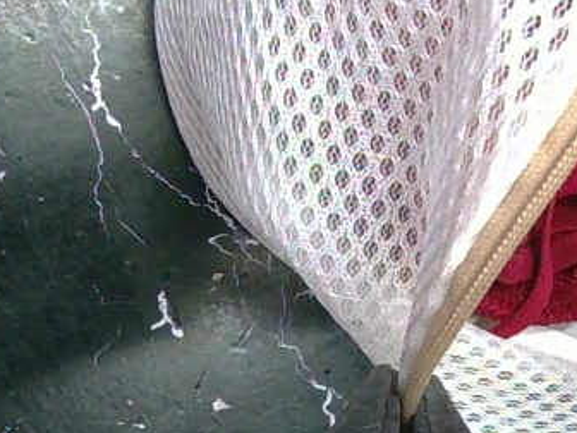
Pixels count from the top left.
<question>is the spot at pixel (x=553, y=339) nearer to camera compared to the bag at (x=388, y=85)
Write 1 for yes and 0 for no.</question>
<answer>0</answer>
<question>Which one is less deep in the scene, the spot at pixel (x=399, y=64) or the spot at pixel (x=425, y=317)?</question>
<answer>spot at pixel (x=425, y=317)</answer>
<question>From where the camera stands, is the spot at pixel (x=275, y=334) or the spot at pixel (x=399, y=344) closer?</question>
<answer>spot at pixel (x=399, y=344)</answer>
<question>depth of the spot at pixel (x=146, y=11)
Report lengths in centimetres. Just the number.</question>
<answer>22.6</answer>
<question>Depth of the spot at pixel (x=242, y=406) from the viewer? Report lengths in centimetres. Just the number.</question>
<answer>24.8</answer>
